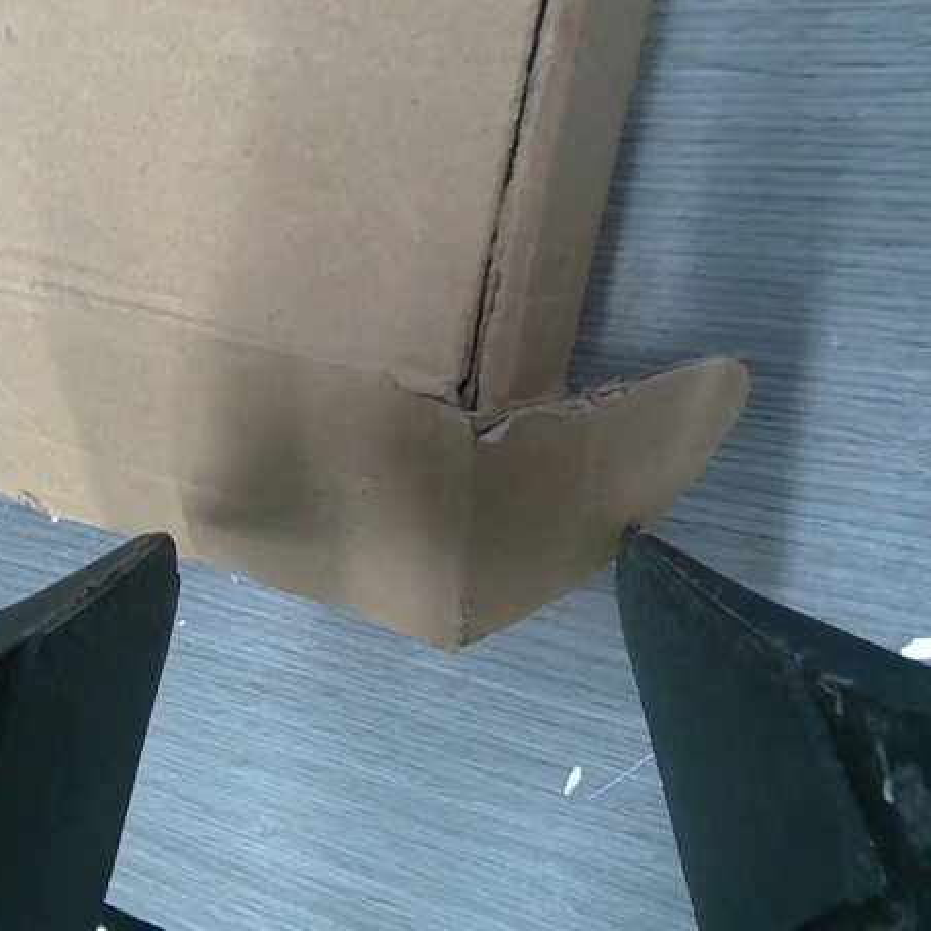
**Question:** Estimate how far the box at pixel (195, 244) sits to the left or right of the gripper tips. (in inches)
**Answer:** Left: 1.2in.

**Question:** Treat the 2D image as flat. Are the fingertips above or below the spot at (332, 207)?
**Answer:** Below.

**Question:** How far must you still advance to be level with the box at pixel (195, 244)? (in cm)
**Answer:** 2.4cm.

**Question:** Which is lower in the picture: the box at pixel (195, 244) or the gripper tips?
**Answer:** The gripper tips.

